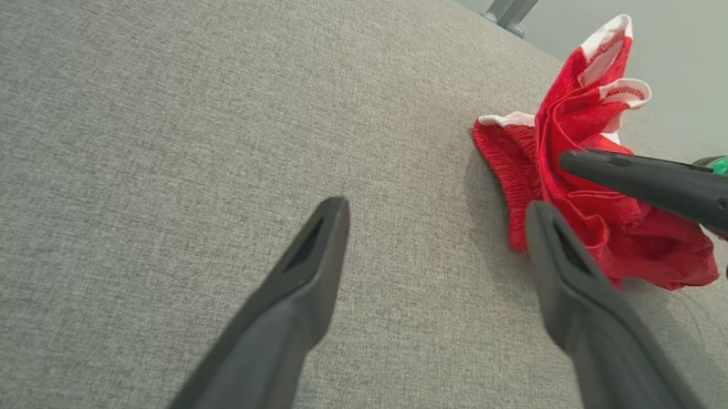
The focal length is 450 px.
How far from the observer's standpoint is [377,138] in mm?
245

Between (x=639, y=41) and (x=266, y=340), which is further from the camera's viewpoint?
(x=639, y=41)

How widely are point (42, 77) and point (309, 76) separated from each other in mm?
116

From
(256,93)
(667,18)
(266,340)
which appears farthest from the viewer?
(667,18)

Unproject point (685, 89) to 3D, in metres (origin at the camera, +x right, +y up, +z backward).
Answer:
(0.587, 0.211, -0.733)

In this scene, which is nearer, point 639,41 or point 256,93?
point 256,93

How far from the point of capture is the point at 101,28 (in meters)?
0.209

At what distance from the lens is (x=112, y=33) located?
210 mm

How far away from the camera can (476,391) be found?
0.660ft

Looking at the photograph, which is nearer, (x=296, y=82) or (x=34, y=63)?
(x=34, y=63)

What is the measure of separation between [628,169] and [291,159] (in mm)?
168

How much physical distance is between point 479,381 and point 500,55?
0.890 feet

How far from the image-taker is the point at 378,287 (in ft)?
0.666

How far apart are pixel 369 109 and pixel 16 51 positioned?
6.15 inches

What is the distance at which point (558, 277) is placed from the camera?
0.082 metres

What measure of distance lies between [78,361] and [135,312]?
21mm

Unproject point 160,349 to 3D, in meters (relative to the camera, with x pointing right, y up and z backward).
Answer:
(-0.069, -0.049, -0.161)

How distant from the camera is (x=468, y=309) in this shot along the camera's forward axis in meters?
0.218

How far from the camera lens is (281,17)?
0.860 ft

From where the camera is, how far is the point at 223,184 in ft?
0.645

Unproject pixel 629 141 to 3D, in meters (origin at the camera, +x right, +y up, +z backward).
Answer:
(0.247, 0.059, -0.385)

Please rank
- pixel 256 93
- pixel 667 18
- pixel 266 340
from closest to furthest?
pixel 266 340
pixel 256 93
pixel 667 18

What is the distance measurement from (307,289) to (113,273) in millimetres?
111
